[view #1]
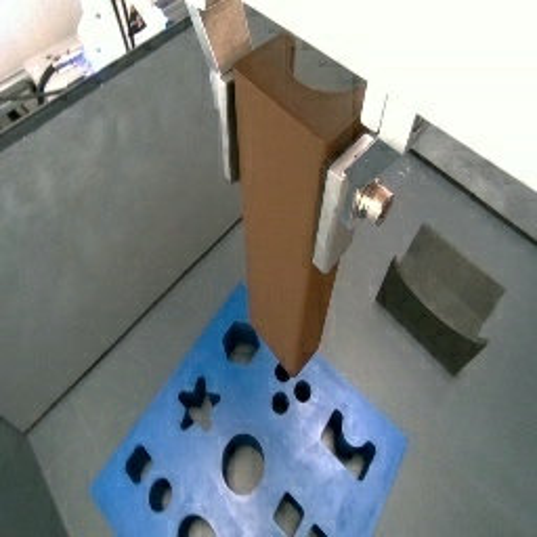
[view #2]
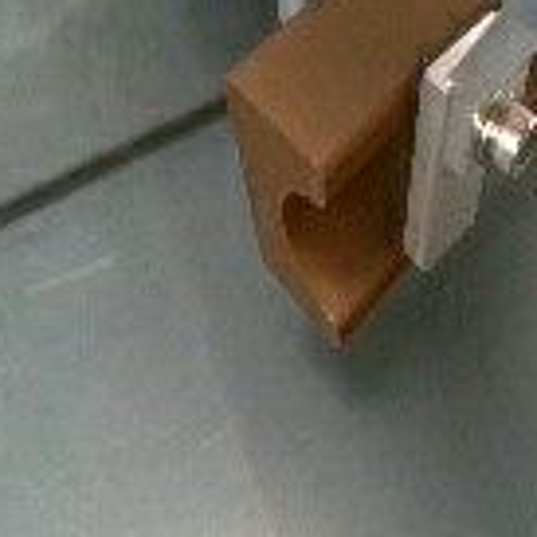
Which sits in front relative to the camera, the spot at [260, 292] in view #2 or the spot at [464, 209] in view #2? That would be the spot at [464, 209] in view #2.
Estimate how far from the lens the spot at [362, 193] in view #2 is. Somewhere near 15.4 cm.
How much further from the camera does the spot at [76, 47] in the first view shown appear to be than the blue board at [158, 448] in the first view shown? 29.3 cm.
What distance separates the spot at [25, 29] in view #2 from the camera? Depth: 21.4 cm.
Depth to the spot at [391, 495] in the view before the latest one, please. Looks like 35.6 cm.
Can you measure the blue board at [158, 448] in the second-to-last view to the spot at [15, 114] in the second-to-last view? Roughly 76.2 cm in a straight line.
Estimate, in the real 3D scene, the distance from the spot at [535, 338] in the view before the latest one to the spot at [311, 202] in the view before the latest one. About 46.5 cm apart.
